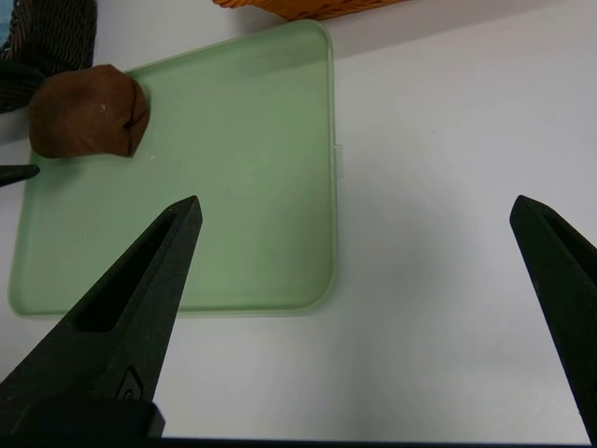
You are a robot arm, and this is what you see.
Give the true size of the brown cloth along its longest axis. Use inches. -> 4.9 in or so.
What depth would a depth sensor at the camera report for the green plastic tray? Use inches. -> 15.2 in.
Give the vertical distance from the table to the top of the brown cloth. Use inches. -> Its top is 2.4 in up.
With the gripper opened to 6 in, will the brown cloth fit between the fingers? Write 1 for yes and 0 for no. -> 1
